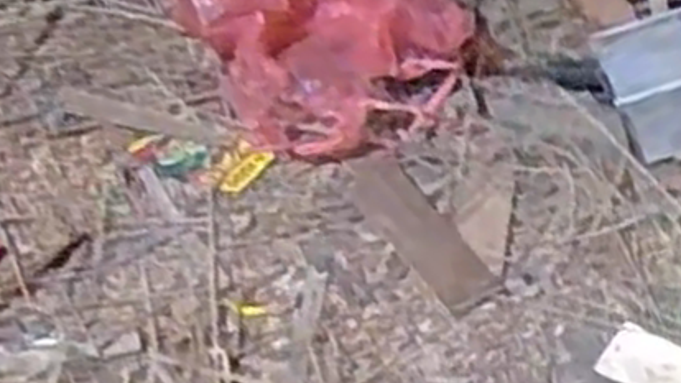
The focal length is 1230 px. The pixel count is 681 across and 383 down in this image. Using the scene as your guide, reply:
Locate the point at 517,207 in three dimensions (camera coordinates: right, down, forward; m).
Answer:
(0.166, 0.016, 1.146)

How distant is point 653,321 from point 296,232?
12.82 inches

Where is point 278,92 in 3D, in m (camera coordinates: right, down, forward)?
(-0.059, -0.094, 1.177)

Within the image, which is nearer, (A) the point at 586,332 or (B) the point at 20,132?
(A) the point at 586,332

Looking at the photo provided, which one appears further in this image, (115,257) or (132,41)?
(132,41)

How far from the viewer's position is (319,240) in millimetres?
1105

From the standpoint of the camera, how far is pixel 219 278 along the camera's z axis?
3.542 feet

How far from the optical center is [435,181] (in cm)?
115.7

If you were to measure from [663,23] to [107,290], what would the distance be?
572 mm

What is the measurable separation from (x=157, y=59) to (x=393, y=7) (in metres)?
0.245

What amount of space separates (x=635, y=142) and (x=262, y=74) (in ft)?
1.180

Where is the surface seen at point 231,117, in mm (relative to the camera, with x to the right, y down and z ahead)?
(-104, -71, 1183)

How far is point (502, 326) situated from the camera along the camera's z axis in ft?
3.445

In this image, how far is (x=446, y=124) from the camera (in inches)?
46.85

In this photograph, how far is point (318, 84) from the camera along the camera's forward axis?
117.9cm

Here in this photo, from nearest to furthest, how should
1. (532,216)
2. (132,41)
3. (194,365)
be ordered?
(194,365)
(532,216)
(132,41)

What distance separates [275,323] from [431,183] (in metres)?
0.213

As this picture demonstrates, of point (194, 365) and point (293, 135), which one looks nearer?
point (194, 365)

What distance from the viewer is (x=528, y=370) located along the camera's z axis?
1019mm

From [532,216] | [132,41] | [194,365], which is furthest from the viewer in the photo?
[132,41]

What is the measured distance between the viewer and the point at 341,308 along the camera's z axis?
1060mm

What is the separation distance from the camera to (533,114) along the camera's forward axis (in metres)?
1.203

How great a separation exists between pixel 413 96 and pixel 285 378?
32.9 cm
